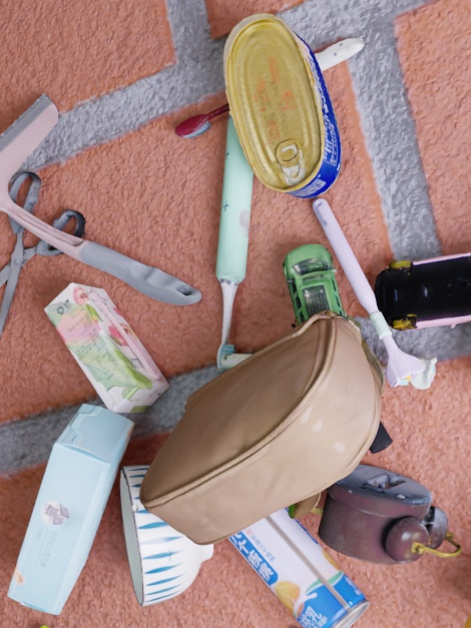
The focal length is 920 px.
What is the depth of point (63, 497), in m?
0.772
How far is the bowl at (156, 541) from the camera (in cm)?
77.6
